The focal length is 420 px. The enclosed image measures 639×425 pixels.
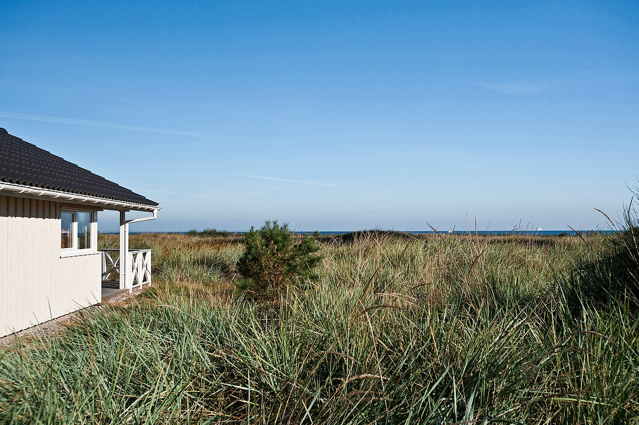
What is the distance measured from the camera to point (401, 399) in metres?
2.43

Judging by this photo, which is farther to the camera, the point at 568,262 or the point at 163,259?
the point at 163,259

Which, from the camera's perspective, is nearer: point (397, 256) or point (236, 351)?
point (236, 351)

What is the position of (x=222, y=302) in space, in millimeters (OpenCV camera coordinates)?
(-987, 916, 4253)

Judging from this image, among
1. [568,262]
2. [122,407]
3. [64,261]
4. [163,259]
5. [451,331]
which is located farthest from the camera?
[163,259]

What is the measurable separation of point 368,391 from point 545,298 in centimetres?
283

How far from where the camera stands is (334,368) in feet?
8.96

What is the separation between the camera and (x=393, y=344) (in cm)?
298

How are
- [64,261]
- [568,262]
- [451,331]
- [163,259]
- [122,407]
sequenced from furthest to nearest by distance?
[163,259] → [64,261] → [568,262] → [451,331] → [122,407]

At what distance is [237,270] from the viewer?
7.55m

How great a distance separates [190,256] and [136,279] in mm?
2052

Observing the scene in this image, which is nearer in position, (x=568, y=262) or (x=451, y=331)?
(x=451, y=331)

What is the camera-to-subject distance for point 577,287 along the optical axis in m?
4.24

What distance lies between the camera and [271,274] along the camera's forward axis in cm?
669

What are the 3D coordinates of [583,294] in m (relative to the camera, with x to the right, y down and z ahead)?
(2.50, 0.78, 3.97)

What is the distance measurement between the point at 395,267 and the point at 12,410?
5.18 meters

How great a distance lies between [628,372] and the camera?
7.57 feet

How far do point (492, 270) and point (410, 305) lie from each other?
2.38m

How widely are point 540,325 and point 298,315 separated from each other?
1.86 metres

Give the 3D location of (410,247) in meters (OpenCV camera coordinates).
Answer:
(1.79, 0.69, 8.27)

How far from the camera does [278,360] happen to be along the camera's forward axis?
279cm

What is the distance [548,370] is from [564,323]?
0.42 metres

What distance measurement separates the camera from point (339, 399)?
7.50 ft
